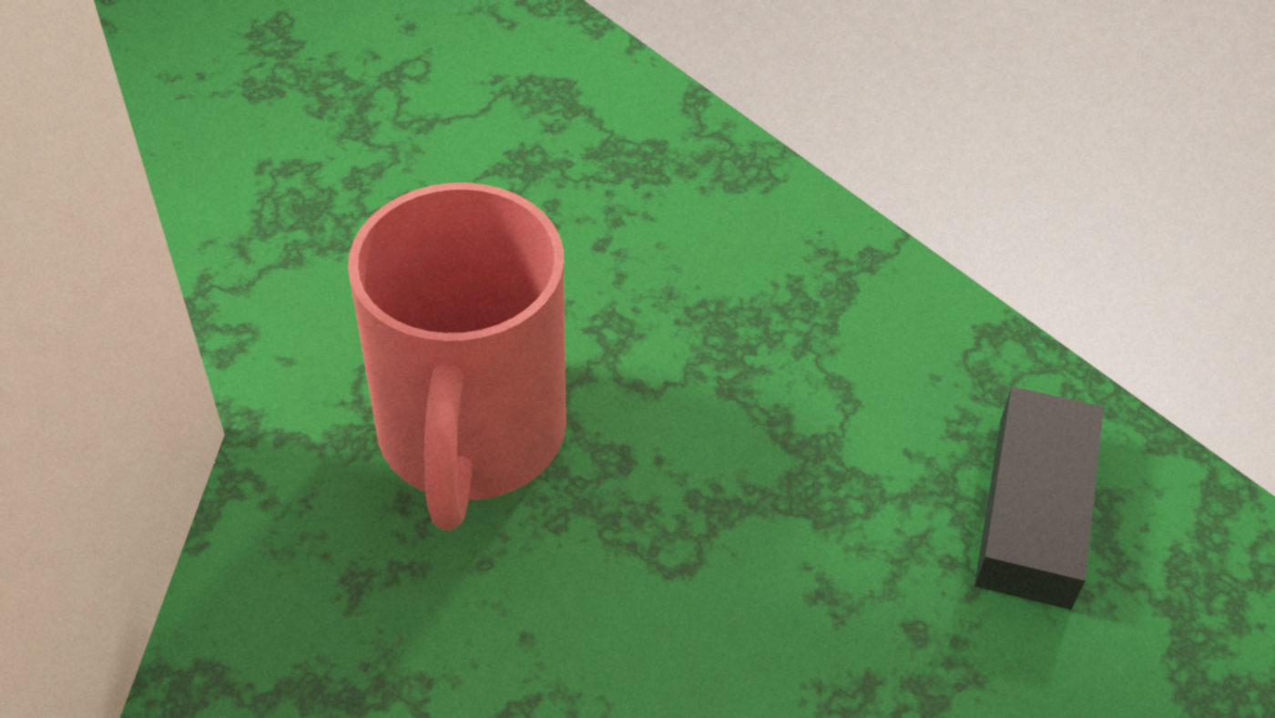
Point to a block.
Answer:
[1041,498]

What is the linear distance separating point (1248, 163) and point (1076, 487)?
5.364ft

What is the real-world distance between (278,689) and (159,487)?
0.075m

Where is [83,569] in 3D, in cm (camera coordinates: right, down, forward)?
(-16.0, 6.1, 45.1)

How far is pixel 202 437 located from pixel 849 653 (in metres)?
0.233

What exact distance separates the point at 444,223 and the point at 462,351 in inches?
2.62

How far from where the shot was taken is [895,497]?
555 mm

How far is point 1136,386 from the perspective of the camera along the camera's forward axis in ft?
5.821

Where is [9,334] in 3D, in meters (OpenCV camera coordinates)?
(-0.156, -0.006, 0.388)

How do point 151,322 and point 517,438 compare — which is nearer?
point 151,322

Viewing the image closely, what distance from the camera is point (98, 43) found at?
42.0cm

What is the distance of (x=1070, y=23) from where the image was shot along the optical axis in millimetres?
2184

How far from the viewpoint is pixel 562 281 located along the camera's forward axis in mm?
505

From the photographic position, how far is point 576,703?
501mm

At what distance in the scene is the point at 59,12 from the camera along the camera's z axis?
395 millimetres

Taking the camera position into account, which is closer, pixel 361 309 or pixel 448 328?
pixel 361 309

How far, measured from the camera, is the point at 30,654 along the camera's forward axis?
0.422 m

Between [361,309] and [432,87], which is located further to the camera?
[432,87]
